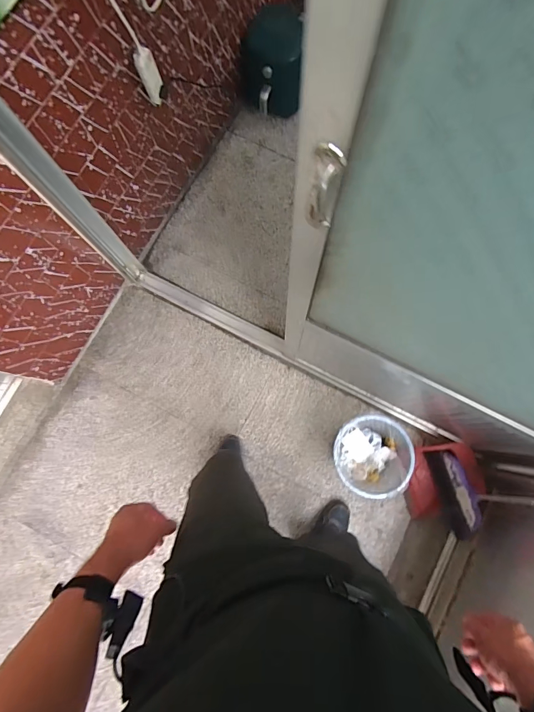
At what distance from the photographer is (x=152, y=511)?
0.647 metres

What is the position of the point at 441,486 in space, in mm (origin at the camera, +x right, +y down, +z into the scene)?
(621, 465, 1355)

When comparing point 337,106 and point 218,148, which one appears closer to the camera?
point 337,106

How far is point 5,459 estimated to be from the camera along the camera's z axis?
1.393m

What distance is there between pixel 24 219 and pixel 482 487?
158.6cm

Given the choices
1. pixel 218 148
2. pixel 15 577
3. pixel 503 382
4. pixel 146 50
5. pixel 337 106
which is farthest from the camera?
pixel 218 148

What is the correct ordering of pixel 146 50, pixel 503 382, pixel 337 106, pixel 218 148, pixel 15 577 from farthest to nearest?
pixel 218 148
pixel 15 577
pixel 146 50
pixel 503 382
pixel 337 106

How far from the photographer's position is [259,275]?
1578mm

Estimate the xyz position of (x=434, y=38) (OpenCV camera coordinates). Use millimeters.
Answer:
(111, -210, 251)

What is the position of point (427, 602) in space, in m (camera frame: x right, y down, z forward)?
(0.542, 0.833, 1.280)

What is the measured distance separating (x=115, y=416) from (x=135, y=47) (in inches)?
46.20

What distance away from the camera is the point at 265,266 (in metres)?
1.586

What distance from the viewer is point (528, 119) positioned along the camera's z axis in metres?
0.267

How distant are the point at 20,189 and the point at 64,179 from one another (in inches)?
4.14

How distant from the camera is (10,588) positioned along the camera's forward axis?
1.320 metres

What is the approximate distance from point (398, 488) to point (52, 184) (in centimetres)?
130.2

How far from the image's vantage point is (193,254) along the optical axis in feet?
5.232

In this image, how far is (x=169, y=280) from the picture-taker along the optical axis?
1573 mm

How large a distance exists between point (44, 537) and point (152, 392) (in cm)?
63.0

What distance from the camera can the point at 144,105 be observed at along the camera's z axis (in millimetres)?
1192

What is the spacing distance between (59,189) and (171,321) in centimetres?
64.1

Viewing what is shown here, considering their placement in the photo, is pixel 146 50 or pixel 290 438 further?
pixel 290 438

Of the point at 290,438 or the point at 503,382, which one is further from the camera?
the point at 290,438
